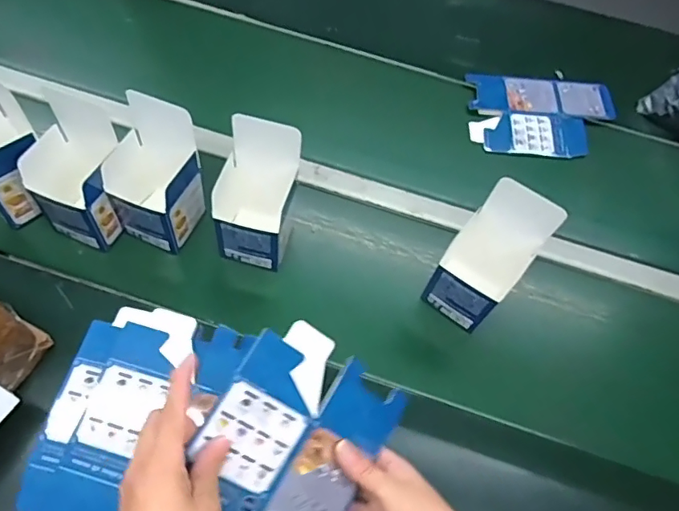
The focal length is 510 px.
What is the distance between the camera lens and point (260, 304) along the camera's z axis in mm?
671

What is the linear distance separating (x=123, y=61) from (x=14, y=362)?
53.8cm

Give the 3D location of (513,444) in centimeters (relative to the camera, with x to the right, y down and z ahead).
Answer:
(21.3, 23.3, 62.7)

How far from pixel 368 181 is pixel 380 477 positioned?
44.6 centimetres

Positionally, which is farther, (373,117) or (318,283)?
(373,117)

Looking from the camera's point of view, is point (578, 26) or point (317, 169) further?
point (578, 26)

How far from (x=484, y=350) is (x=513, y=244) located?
15.7 centimetres

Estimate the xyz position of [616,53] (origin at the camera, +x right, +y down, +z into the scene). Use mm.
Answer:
(485, -353, 920)

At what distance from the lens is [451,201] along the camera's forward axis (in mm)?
747

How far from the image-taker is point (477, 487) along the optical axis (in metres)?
0.572

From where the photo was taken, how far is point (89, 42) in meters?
0.844

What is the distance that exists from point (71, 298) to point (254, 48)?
48.7 centimetres

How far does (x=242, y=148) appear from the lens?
0.598 metres

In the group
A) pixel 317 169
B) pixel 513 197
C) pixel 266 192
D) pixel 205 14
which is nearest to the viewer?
pixel 513 197

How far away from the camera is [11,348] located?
51.2 cm

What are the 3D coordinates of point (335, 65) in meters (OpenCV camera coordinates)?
(-0.006, -0.305, 0.827)

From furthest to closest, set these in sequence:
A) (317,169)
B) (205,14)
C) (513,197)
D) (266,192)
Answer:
(205,14) → (317,169) → (266,192) → (513,197)

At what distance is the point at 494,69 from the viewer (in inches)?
36.15

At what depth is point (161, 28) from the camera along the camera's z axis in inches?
33.62

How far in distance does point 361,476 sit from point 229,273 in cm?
34.4

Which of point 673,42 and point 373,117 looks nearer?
point 373,117

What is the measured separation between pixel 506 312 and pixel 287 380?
16.08 inches

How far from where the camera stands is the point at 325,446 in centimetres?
40.3
